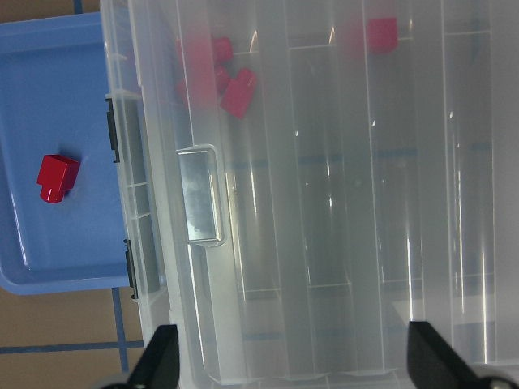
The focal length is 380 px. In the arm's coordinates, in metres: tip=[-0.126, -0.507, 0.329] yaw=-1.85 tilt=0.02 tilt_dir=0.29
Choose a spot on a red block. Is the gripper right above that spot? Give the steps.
Red block: pixel (57, 179)
Spot straight below the gripper: (276, 216)
Offset right in the image: about -0.270 m
Offset up in the image: about 0.056 m
Image right, in the arm's axes = (cos(yaw), sin(yaw)) = (cos(-1.85), sin(-1.85)) = (-0.276, -0.961)
Image up, in the arm's axes = (-sin(yaw), cos(yaw)) = (0.961, -0.276)
Move = offset right * image right + offset up * image up = -0.270 * (-0.276, -0.961) + 0.056 * (0.961, -0.276) = (0.128, 0.244) m
Target = tip + move = (-0.126, -0.507) + (0.128, 0.244) = (0.002, -0.263) m
Distance to move = sqrt(0.128^2 + 0.244^2) = 0.276 m
Lined up (within 0.02 m)? 0.276 >= 0.02, so no
